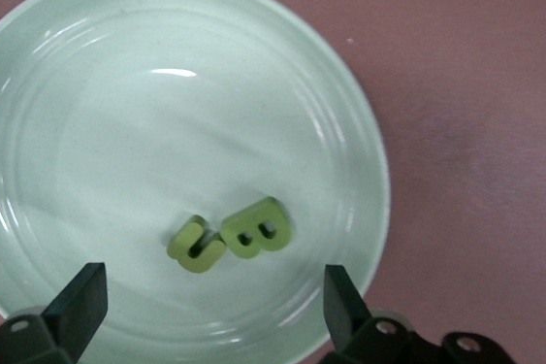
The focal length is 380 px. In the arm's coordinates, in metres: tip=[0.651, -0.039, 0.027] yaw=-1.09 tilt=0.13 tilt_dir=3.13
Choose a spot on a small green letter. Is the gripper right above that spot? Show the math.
Small green letter: at (256, 227)
Going straight down, the gripper lands at: (221, 258)
Error right in the picture ≈ 0.018 m
Error up in the picture ≈ 0.018 m
Picture right, in the arm's axes = (cos(yaw), sin(yaw)) = (cos(-1.09), sin(-1.09)) = (0.462, -0.887)
Picture up, in the arm's axes = (-sin(yaw), cos(yaw)) = (0.887, 0.462)
Move = error right × picture right + error up × picture up = 0.018 × (0.462, -0.887) + 0.018 × (0.887, 0.462) = (0.024, -0.008) m
New position = tip + move = (0.651, -0.039) + (0.024, -0.008) = (0.675, -0.047) m
Distance to move = √(0.024² + (-0.008)²) = 0.025 m
Lined up (within 0.02 m)? 0.025 ≥ 0.02, so no
